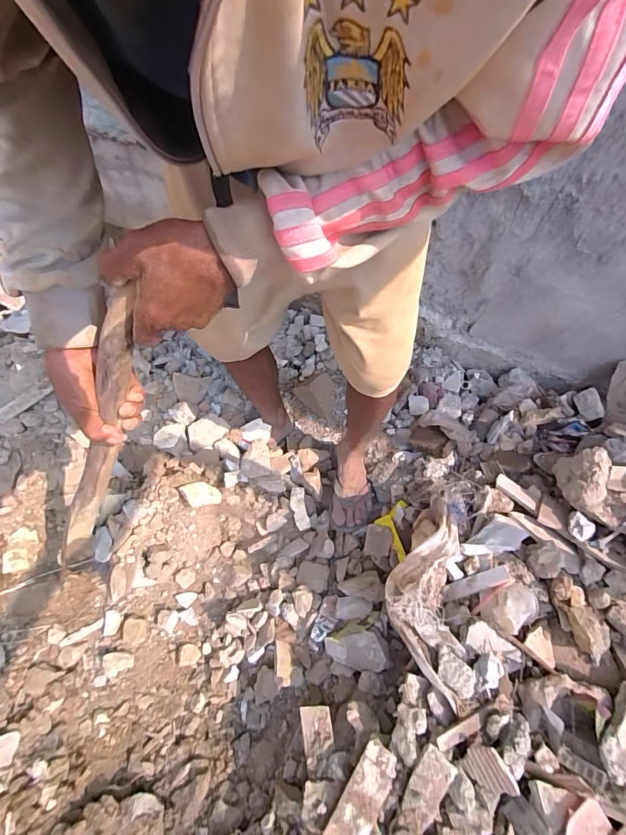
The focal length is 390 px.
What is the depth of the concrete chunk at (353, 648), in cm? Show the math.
Edge pixels: (325, 650), (388, 650)
True size ≈ 12.3 cm
Size in pixels = 388 − 325 = 63 px
Distance from the camera = focal length × true size / size in pixels = 390 × 12.3 / 63 = 76.1 cm
